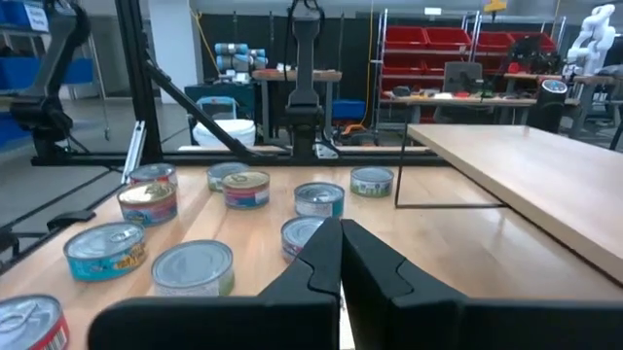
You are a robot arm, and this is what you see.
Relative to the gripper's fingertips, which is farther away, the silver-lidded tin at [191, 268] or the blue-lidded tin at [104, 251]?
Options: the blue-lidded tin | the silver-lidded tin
the blue-lidded tin
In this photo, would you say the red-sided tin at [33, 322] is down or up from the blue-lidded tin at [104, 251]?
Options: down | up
down
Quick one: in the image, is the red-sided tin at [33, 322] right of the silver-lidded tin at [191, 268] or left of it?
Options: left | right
left
